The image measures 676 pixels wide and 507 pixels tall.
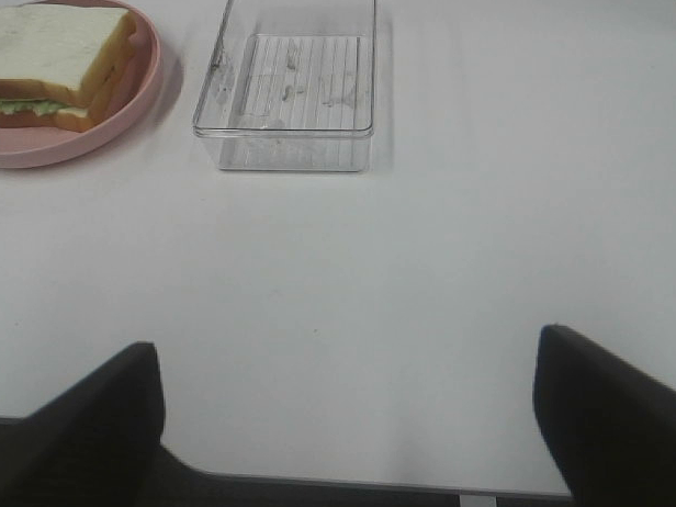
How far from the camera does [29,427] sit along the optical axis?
8.4 cm

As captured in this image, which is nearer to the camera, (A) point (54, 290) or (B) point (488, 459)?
(B) point (488, 459)

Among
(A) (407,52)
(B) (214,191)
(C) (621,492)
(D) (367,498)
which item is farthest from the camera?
(A) (407,52)

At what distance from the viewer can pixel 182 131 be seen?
0.458m

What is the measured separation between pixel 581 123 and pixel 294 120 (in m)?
0.234

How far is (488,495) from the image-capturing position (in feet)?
1.003

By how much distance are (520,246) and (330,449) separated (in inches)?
7.40

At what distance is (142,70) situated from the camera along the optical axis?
48.8cm

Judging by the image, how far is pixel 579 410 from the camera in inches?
3.95

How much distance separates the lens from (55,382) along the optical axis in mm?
347

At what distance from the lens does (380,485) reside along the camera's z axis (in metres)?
0.309

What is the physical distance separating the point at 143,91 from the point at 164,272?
162 millimetres

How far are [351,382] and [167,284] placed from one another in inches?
5.69

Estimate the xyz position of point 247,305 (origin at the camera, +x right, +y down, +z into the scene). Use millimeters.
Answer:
(-61, 35, 369)

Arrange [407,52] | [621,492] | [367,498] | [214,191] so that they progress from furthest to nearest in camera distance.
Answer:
1. [407,52]
2. [214,191]
3. [367,498]
4. [621,492]

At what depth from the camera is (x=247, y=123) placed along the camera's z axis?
46.0cm

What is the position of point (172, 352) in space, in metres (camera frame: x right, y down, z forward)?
(-0.105, 0.063, 0.354)

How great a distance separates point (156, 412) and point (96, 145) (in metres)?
0.375

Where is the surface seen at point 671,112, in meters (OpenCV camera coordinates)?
(0.271, -0.115, 0.447)

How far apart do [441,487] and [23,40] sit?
1.533 feet

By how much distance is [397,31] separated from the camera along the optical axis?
517mm

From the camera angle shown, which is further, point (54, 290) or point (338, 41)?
point (338, 41)

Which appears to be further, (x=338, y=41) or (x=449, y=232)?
(x=338, y=41)
